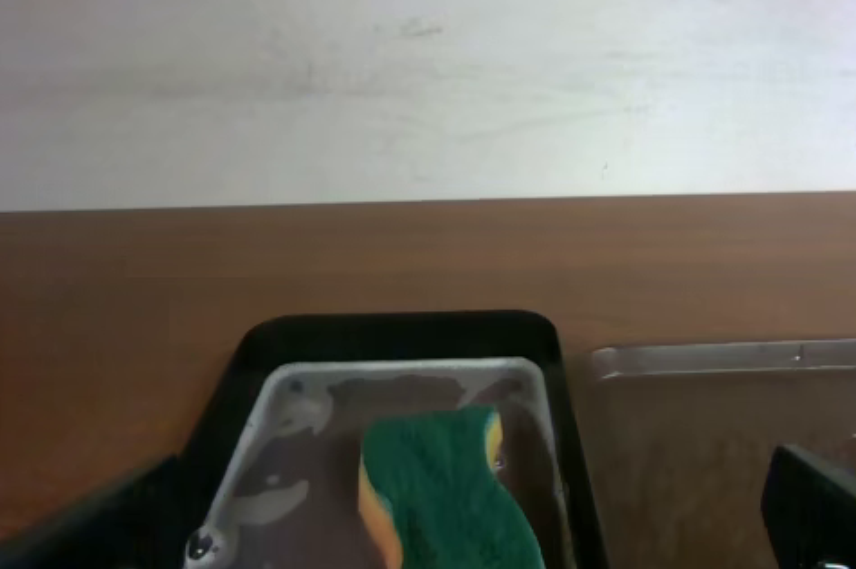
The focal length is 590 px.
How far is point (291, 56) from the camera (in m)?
0.56
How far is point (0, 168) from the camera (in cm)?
61.5
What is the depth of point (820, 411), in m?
0.34
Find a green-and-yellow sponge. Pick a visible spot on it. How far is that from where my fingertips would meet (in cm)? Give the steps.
Where the fingertips would meet: at (475, 482), depth ≈ 9.5 cm
Green-and-yellow sponge: at (446, 523), depth ≈ 24.5 cm
Forward = object depth - fingertip depth = 24.5 - 9.5 = 15.0 cm
Right of the fingertips ≈ -1.4 cm
Down from the fingertips ≈ 7.0 cm
Total distance = √(forward² + right² + down²) = √(15.0² + (-1.4)² + 7.0²) = 16.6 cm
